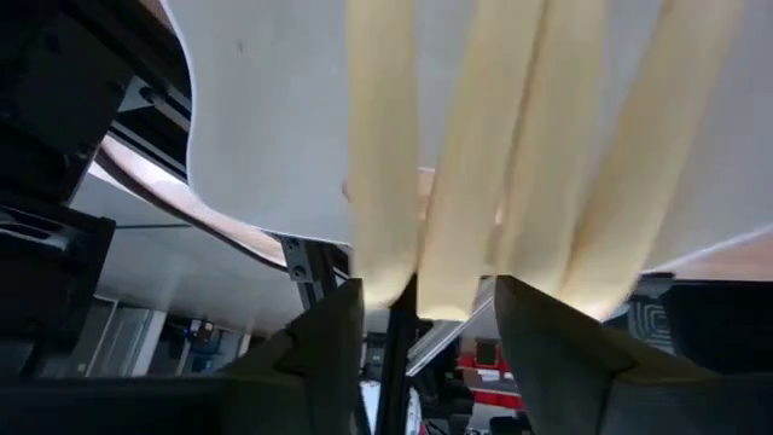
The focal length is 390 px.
Prompt: Tell me the sideways offset of the pale-yellow-handled cutlery at pixel 507,157 relative to the end effector. Measure in centimetres.
Response: It's 1.7 centimetres right.

Prompt: How far from the camera would you say the pale-yellow-handled cutlery at pixel 507,157 is in centimetres?
Response: Roughly 9.1 centimetres.

